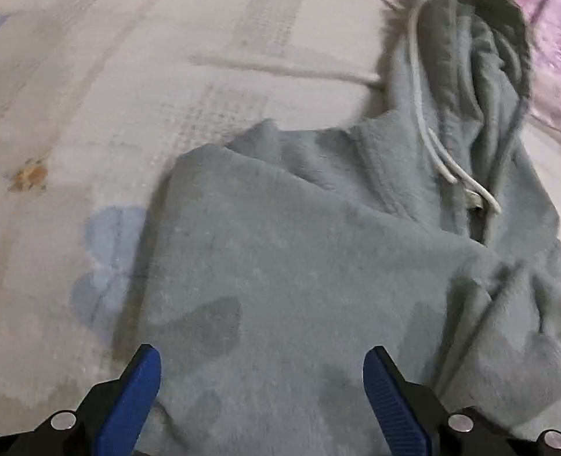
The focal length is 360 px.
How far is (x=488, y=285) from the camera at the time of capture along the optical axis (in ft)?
0.801

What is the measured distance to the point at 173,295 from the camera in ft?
0.627

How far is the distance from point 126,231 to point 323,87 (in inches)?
7.88

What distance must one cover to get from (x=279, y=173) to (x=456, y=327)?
16.8 cm

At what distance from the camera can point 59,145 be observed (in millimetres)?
228

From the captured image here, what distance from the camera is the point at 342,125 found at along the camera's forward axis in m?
0.278

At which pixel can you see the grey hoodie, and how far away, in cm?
(320, 292), 21.9 cm

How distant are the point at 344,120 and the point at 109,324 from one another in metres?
0.230

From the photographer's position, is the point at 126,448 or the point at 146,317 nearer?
the point at 126,448

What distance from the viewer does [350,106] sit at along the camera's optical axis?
0.943ft

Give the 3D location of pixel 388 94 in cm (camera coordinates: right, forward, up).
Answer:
(10.1, 30.4, 12.6)

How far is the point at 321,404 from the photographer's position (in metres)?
0.192

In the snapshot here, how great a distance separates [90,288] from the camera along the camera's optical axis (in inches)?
7.68

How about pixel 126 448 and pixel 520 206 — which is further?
pixel 520 206

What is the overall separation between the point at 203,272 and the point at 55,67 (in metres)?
0.247

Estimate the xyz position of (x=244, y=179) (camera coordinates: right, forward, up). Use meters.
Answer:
(-0.023, 0.231, 0.032)

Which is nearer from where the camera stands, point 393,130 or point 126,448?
point 126,448

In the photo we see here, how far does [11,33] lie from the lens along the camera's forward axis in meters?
0.266
